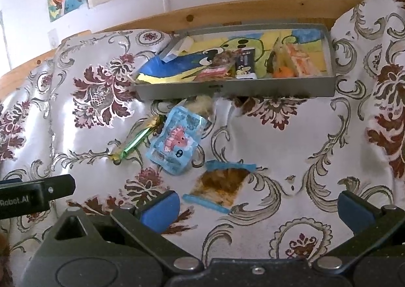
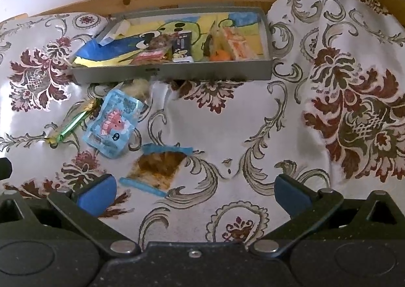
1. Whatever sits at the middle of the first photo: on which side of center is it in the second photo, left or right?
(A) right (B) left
(B) left
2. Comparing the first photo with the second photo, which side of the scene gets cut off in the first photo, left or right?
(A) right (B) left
(A) right
